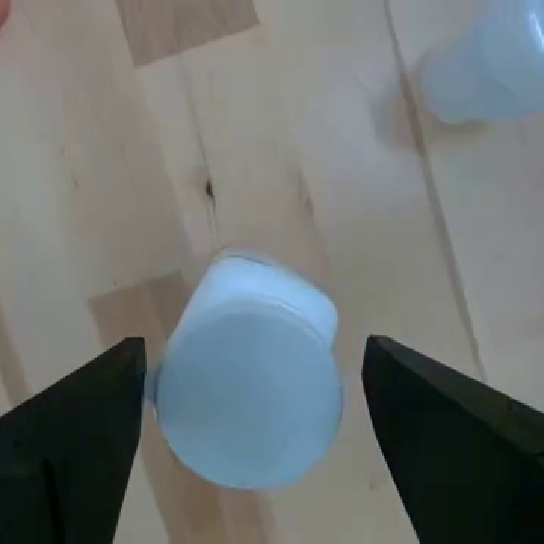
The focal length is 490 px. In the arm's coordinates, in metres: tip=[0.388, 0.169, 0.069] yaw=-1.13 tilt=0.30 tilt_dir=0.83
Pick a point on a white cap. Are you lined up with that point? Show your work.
White cap: at (250, 370)
Spot straight below the gripper: (259, 359)
Error right in the image: about -0.001 m
Error up in the image: about 0.000 m
Image right, in the arm's axes = (cos(yaw), sin(yaw)) = (cos(-1.13), sin(-1.13)) = (0.427, -0.904)
Image up, in the arm's axes = (-sin(yaw), cos(yaw)) = (0.904, 0.427)
Move = error right * image right + error up * image up = -0.001 * (0.427, -0.904) + 0.000 * (0.904, 0.427) = (0.000, 0.001) m
New position = tip + move = (0.388, 0.169) + (0.000, 0.001) = (0.388, 0.170) m
Distance to move = sqrt(0.000^2 + 0.001^2) = 0.001 m
Lined up (within 0.02 m)? 0.001 < 0.02, so yes
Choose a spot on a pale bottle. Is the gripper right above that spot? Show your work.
Pale bottle: at (522, 61)
Spot straight below the gripper: (259, 359)
Error right in the image: about 0.061 m
Error up in the image: about 0.068 m
Image right, in the arm's axes = (cos(yaw), sin(yaw)) = (cos(-1.13), sin(-1.13)) = (0.427, -0.904)
Image up, in the arm's axes = (-sin(yaw), cos(yaw)) = (0.904, 0.427)
Move = error right * image right + error up * image up = 0.061 * (0.427, -0.904) + 0.068 * (0.904, 0.427) = (0.088, -0.026) m
New position = tip + move = (0.388, 0.169) + (0.088, -0.026) = (0.476, 0.143) m
Distance to move = sqrt(0.088^2 + (-0.026)^2) = 0.092 m
Lined up (within 0.02 m)? 0.092 >= 0.02, so no
